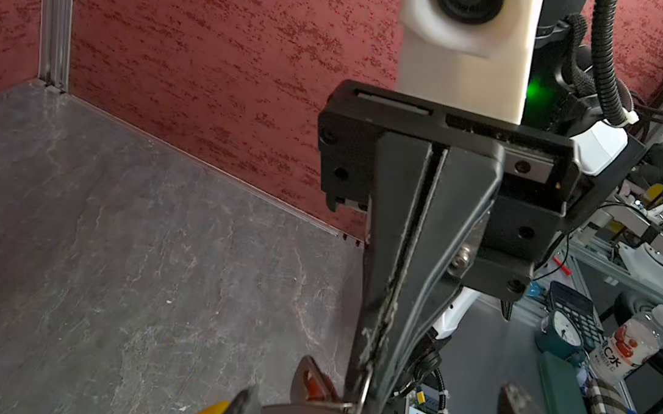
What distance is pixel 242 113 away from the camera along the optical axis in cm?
83.1

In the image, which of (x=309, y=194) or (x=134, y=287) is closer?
(x=134, y=287)

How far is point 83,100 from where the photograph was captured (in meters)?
0.905

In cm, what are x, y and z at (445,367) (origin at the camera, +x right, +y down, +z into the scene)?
(19.6, 25.1, 69.8)

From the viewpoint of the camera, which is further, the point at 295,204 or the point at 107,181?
the point at 295,204

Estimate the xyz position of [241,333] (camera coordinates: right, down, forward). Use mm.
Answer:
(-121, 164, 614)

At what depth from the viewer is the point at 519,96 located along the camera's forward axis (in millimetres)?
140

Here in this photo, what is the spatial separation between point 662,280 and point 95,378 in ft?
4.685

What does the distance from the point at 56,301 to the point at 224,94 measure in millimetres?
427

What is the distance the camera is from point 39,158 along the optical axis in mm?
697

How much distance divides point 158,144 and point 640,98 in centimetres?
83.8

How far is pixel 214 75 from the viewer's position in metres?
0.802

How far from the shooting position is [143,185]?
29.06 inches

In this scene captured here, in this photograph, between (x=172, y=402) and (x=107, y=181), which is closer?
(x=172, y=402)

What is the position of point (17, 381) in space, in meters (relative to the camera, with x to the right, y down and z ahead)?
(-0.322, 0.167, 0.486)

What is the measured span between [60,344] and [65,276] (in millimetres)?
91

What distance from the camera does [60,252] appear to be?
0.602m

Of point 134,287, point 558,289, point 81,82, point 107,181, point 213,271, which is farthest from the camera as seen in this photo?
point 558,289

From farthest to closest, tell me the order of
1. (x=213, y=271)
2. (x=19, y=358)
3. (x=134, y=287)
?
(x=213, y=271)
(x=134, y=287)
(x=19, y=358)

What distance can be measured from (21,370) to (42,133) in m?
0.398

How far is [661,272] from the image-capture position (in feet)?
3.870

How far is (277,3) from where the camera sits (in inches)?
27.61

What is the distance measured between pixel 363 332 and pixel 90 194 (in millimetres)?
681
